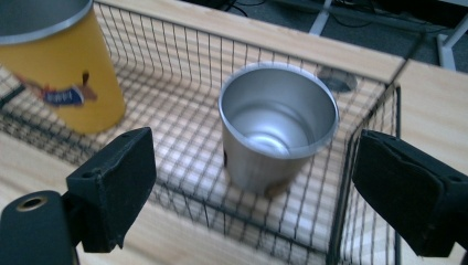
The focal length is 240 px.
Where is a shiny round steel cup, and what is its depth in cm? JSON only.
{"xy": [278, 109], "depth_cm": 21.1}
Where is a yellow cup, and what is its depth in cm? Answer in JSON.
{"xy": [59, 63], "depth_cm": 16.8}
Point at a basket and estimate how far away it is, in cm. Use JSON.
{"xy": [316, 225], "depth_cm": 19.5}
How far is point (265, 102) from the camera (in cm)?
20.8
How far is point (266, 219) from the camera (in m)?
0.197
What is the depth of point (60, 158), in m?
0.225
